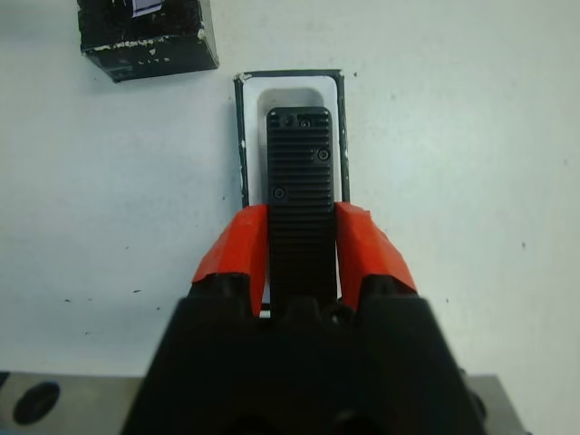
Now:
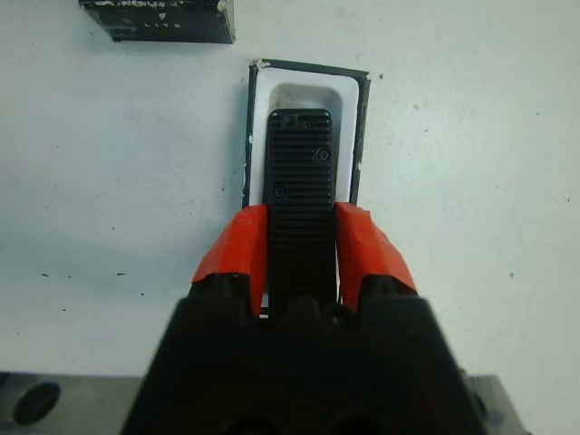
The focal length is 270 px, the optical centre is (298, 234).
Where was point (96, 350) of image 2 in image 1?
[118, 371]
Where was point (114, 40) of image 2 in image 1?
[115, 81]
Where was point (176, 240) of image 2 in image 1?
[185, 252]
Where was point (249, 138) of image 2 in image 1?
[242, 142]
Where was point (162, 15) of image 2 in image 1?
[152, 51]
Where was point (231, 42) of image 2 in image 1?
[216, 66]
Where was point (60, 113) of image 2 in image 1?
[71, 151]
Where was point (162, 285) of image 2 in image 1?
[176, 297]
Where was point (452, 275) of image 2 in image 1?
[461, 252]
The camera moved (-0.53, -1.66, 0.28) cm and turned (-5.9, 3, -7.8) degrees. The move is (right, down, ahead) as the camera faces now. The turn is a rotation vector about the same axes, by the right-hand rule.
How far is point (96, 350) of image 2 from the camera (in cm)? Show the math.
In image 1: (118, 371)
Lens distortion: small
Corrected for the turn = (118, 371) rotated by (5.9, -3, 7.8) degrees = (90, 316)
Parallax in y = 316 − 350 = -34 px
Pixels from centre = 316 − 234 = 82 px
Depth = (focal length × move down − pixels from centre × move ahead) ÷ parallax = (270 × (-1.66) − 82 × 0.28) ÷ (-34) = (-448.2 − 22.96) ÷ (-34) = -471.16 ÷ (-34) = 13.9 cm
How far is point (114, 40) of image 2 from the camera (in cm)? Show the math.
In image 1: (115, 81)
Lens distortion: small
Corrected for the turn = (115, 81) rotated by (5.9, -3, 7.8) degrees = (106, 7)
Parallax in y = 7 − 40 = -33 px
Pixels from centre = 7 − 234 = -227 px
Depth = (focal length × move down − pixels from centre × move ahead) ÷ parallax = (270 × (-1.66) − (-227) × 0.28) ÷ (-33) = (-448.2 − (-63.56)) ÷ (-33) = -384.64 ÷ (-33) = 11.7 cm
